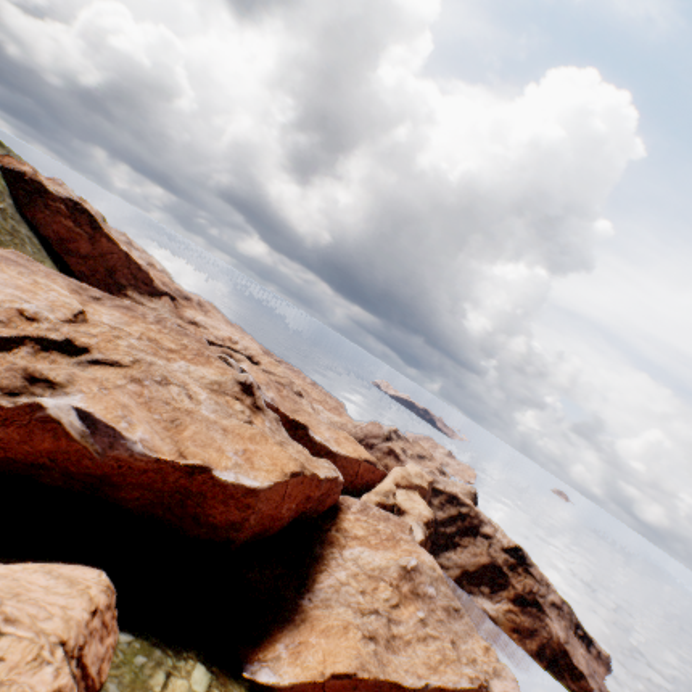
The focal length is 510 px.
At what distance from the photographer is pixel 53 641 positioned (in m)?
21.3

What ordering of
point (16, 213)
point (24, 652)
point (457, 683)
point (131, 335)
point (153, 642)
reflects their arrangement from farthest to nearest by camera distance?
1. point (16, 213)
2. point (131, 335)
3. point (457, 683)
4. point (153, 642)
5. point (24, 652)

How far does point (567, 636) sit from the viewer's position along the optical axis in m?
68.7

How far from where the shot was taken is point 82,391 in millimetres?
32712

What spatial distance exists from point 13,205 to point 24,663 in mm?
59309

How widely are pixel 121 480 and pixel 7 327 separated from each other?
14.9 metres

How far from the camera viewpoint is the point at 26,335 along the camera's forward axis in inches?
1477

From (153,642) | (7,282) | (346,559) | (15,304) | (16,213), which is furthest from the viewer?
(16,213)

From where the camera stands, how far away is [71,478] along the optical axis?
107ft

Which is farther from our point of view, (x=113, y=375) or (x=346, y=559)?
(x=346, y=559)

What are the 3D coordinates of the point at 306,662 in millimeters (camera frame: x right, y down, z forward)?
(-2650, 21693, 34575)

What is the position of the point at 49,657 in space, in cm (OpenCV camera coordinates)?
(-1175, 1241, 2036)

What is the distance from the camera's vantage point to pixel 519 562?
244 feet

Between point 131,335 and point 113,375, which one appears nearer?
point 113,375

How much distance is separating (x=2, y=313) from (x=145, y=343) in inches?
720

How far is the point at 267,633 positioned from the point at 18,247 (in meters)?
47.8

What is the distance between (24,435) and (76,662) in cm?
1221

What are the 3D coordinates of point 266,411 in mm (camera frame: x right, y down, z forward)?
(-9119, 7724, 59549)

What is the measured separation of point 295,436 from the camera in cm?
6891

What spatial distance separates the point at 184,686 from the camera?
2863 cm

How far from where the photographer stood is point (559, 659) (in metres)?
65.5

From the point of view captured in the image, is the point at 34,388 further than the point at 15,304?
No

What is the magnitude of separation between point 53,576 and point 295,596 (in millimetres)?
21062
